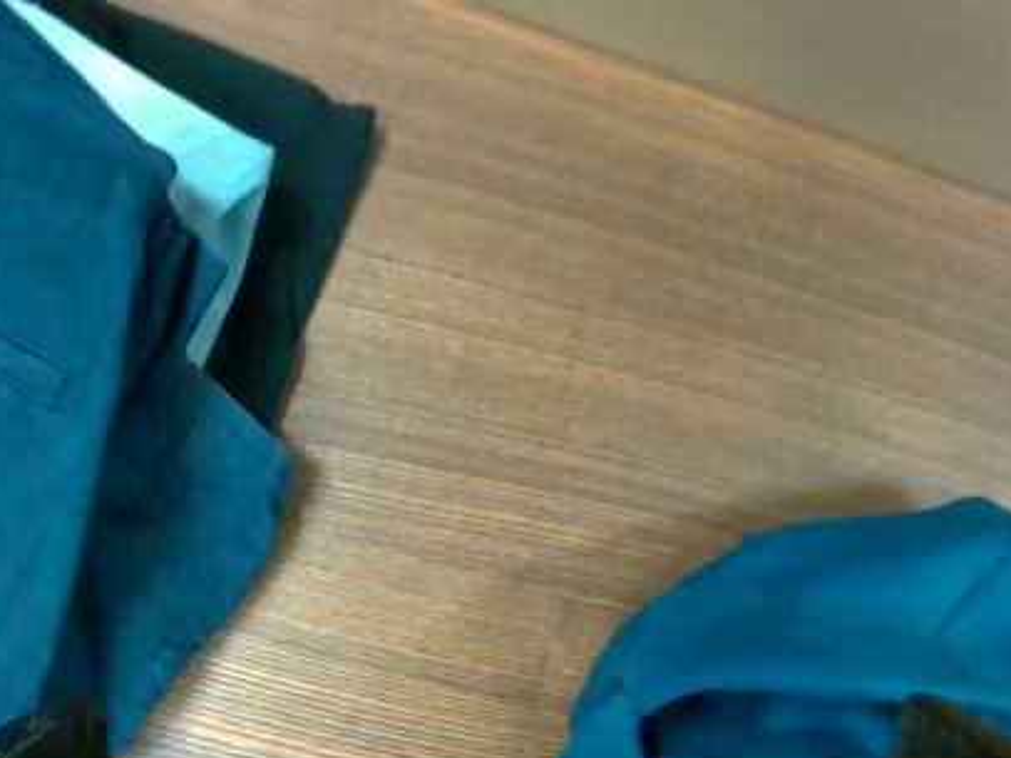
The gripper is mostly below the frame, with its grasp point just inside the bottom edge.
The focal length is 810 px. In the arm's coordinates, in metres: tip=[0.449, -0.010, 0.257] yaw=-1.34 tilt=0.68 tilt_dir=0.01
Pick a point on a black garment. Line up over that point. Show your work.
Black garment: pixel (314, 127)
Going straight down, the gripper lands at: (392, 648)
Offset right in the image: about -0.047 m
Offset up in the image: about 0.237 m
Image right, in the arm's axes = (cos(yaw), sin(yaw)) = (cos(-1.34), sin(-1.34)) = (0.229, -0.973)
Image up, in the arm's axes = (-sin(yaw), cos(yaw)) = (0.973, 0.229)
Move = offset right * image right + offset up * image up = -0.047 * (0.229, -0.973) + 0.237 * (0.973, 0.229) = (0.220, 0.100) m
New position = tip + move = (0.449, -0.010) + (0.220, 0.100) = (0.669, 0.090) m
Length of the move = sqrt(0.220^2 + 0.100^2) = 0.242 m
Lined up before moving (within 0.02 m)? 0.242 >= 0.02, so no
